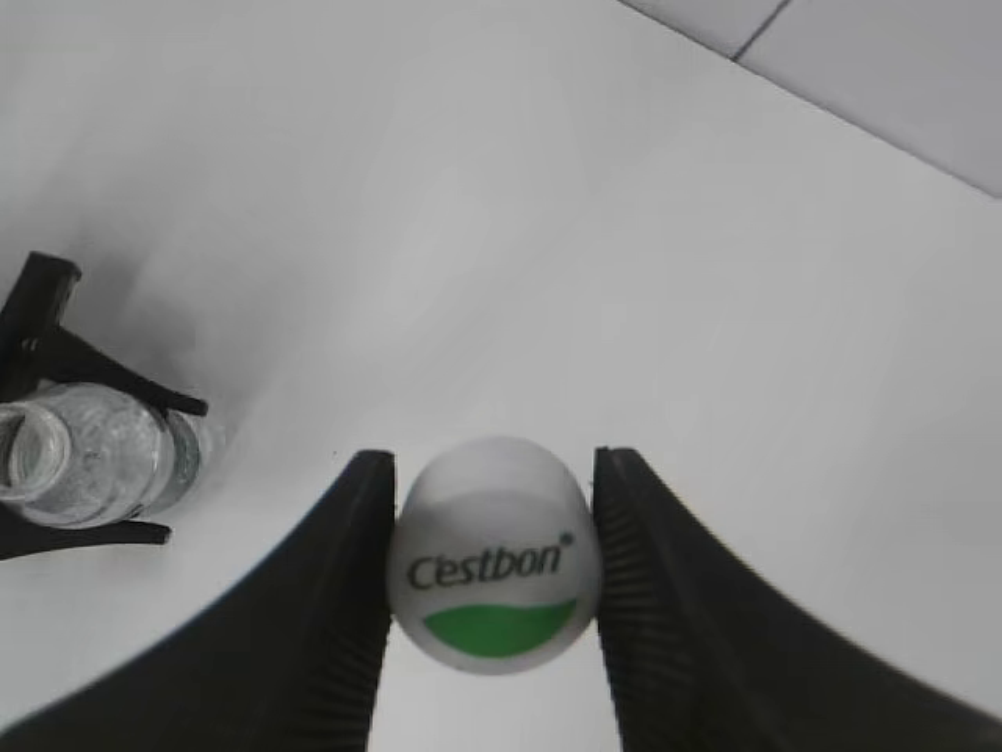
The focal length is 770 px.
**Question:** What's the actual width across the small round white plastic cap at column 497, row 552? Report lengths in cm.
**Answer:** Looks like 2.9 centimetres.

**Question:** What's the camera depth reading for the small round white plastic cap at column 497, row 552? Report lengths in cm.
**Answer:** Roughly 10.4 centimetres from the viewpoint.

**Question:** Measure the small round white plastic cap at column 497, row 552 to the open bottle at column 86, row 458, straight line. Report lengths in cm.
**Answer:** About 24.9 centimetres, straight-line.

